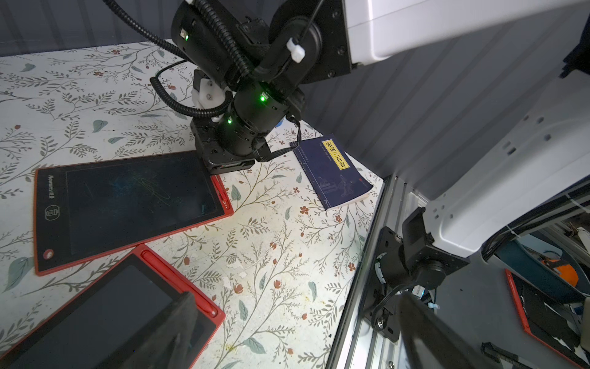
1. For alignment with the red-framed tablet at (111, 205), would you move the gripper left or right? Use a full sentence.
In the photo, the red-framed tablet at (111, 205) is found to the left of the gripper.
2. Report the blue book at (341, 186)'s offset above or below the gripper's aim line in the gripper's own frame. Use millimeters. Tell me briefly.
Shift 130 millimeters down.
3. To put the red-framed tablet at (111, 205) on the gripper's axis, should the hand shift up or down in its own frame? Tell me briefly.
You'd move down.
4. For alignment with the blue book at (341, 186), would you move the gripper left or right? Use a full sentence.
In the photo, the blue book at (341, 186) is found to the right of the gripper.
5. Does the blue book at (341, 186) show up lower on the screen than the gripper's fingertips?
No.
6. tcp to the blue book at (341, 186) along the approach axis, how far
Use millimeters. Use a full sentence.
The along-axis distance from the fingertips to the blue book at (341, 186) works out to 354 millimeters.
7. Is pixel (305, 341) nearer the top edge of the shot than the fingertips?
No.
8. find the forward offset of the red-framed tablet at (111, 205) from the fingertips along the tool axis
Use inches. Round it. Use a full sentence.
Along the gripper's pointing direction, the red-framed tablet at (111, 205) lies ahead of the fingertips by 7 inches.
